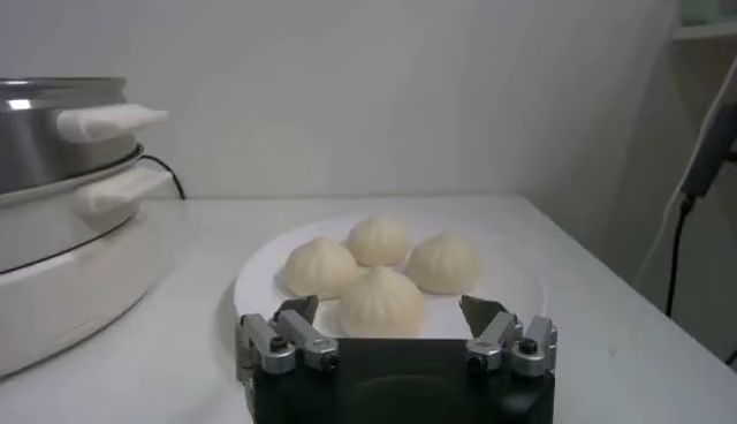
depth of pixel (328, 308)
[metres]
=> 0.368 m
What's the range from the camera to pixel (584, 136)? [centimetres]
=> 64.9 cm
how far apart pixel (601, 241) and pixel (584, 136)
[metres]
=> 0.218 m
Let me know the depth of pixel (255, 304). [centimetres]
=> 36.5 cm
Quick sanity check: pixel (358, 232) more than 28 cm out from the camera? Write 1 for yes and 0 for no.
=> 1
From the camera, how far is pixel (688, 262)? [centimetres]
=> 74.4 cm
